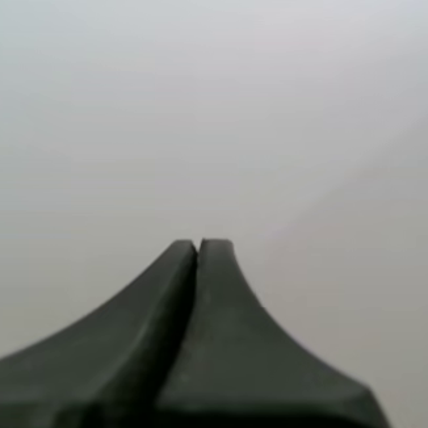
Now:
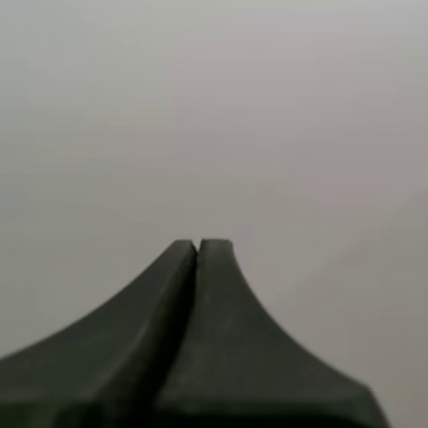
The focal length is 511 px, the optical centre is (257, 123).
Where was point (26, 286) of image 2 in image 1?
[72, 223]
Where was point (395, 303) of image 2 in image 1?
[371, 244]
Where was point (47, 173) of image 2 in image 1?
[95, 129]
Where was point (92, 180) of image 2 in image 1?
[129, 134]
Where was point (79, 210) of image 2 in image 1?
[118, 159]
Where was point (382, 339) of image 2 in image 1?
[361, 276]
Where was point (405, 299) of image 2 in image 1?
[378, 241]
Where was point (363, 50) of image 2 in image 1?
[335, 38]
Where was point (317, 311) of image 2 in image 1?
[306, 249]
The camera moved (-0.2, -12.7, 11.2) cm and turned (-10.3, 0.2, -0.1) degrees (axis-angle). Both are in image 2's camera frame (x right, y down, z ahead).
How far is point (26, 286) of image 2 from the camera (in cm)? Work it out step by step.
Match in image 1: (72, 223)
Lens distortion: small
Without the rotation = (72, 223) rotated by (10.3, -0.2, 0.1) degrees = (73, 130)
Shift in y = 130 − 286 = -156 px
Pixels from centre = 130 − 123 = 7 px
Depth = (focal length × move down − pixels from centre × move ahead) / shift = (511 × (-12.7) − 7 × 11.2) / (-156) = (-6489.7 − 78.4) / (-156) = -6568.1 / (-156) = 42.1 cm
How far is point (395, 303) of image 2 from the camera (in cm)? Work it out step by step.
Match in image 1: (371, 244)
Lens distortion: small
Without the rotation = (371, 244) rotated by (10.3, -0.2, 0.1) degrees = (366, 150)
Shift in y = 150 − 303 = -153 px
Pixels from centre = 150 − 123 = 27 px
Depth = (focal length × move down − pixels from centre × move ahead) / shift = (511 × (-12.7) − 27 × 11.2) / (-153) = (-6489.7 − 302.4) / (-153) = -6792.1 / (-153) = 44.4 cm
